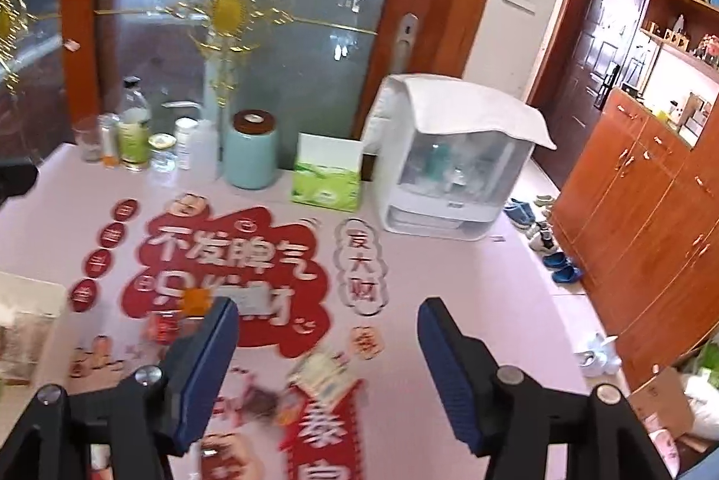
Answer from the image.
Judged by actual dimensions rather than image size, the smaller of the white cloth-covered organizer at (451, 169) and the green tissue box at (327, 181) is the green tissue box.
Which way the teal canister moves to reach the white cloth-covered organizer at (451, 169), left or right in the image: right.
The horizontal direction the white cloth-covered organizer at (451, 169) must move in the image to reach the green tissue box at (327, 181) is left.
